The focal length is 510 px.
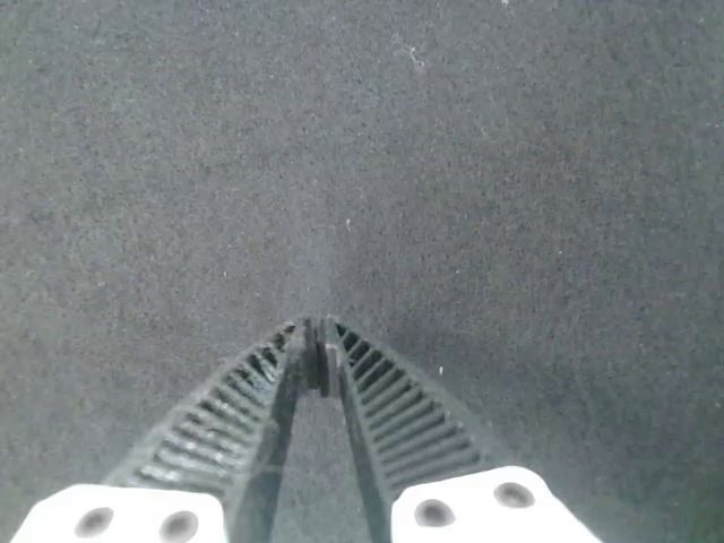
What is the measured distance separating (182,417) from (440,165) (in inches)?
3.64

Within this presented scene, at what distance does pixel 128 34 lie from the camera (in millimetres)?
154

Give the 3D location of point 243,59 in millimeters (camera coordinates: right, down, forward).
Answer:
(-33, -60, 150)

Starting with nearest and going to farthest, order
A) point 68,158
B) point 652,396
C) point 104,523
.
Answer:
point 104,523 < point 652,396 < point 68,158

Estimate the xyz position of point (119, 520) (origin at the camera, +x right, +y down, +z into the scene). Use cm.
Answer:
(-3.3, 3.6, 7.3)

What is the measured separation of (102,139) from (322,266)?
0.077m

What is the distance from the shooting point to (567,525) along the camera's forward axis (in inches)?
2.79

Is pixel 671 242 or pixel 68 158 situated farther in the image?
pixel 68 158

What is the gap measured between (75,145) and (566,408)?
16.0 cm

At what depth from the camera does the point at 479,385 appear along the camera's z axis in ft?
0.456

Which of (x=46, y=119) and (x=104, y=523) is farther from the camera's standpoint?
(x=46, y=119)

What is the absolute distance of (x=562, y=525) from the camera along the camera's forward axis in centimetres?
7.1

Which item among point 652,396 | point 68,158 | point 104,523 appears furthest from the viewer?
point 68,158

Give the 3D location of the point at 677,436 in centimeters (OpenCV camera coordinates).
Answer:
(8.3, 4.5, 13.3)

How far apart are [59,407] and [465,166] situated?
0.453 ft

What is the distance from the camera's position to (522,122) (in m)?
0.141

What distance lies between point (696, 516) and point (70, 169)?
0.654 ft

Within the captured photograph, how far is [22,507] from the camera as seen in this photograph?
0.506 feet

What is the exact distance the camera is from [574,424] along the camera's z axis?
136 mm

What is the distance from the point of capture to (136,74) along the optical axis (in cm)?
15.4

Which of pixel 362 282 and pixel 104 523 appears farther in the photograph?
pixel 362 282

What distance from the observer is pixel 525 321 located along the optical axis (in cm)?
13.9

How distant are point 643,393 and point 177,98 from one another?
15.3 cm
